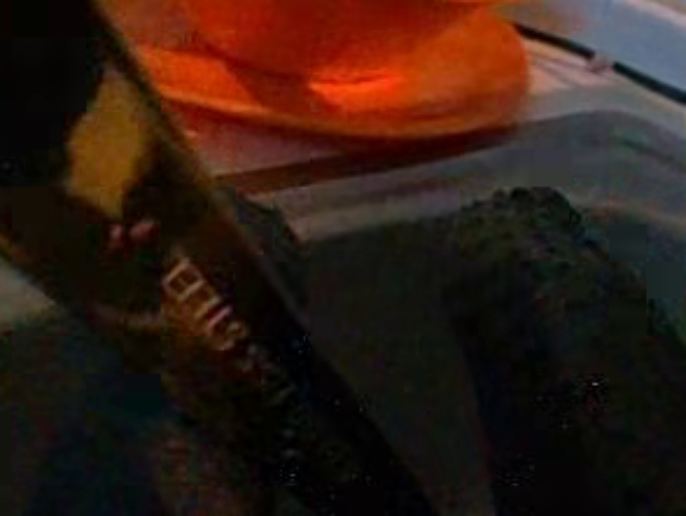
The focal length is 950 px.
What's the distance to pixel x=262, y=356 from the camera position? As far as I can tell, pixel x=262, y=356 is 7.0 centimeters from the camera.
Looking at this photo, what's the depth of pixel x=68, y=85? Along the camera's viewing axis, pixel x=68, y=85 is 5.6 centimeters out.
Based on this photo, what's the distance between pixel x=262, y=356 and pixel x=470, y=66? Measured in 3D, the distance from pixel x=262, y=356 to pixel x=470, y=66 is 34.1 centimeters.
